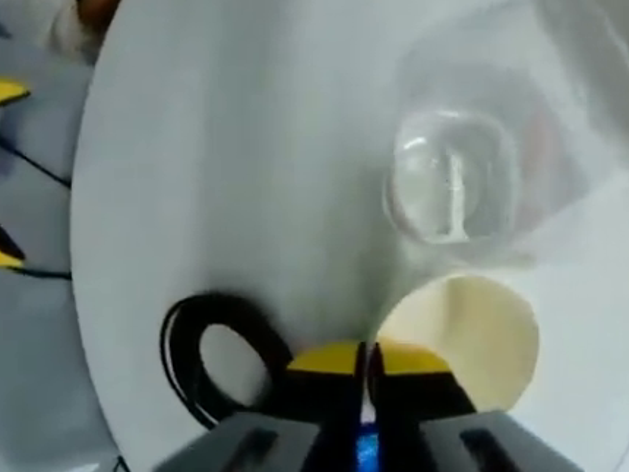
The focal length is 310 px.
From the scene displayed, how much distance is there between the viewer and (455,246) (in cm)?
16.2

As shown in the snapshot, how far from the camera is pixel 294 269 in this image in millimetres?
181

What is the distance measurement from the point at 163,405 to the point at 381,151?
26.5 cm

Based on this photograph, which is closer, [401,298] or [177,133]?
[401,298]

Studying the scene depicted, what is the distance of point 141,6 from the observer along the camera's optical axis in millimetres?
204

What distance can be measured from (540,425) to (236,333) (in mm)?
237

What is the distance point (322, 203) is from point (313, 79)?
0.079 meters

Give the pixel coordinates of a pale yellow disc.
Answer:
[470, 341]

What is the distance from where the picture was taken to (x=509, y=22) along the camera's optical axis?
144 mm

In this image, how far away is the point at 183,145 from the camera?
19.3 centimetres

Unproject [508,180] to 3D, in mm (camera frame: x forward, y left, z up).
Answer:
(154, -114, 32)

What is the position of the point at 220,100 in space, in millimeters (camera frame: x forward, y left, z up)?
(187, 67, 89)

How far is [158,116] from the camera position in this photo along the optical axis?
0.198 metres

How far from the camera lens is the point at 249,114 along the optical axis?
18.3 cm

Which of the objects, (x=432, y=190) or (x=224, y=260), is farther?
(x=224, y=260)

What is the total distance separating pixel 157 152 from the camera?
0.651 feet

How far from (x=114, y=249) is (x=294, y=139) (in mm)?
170
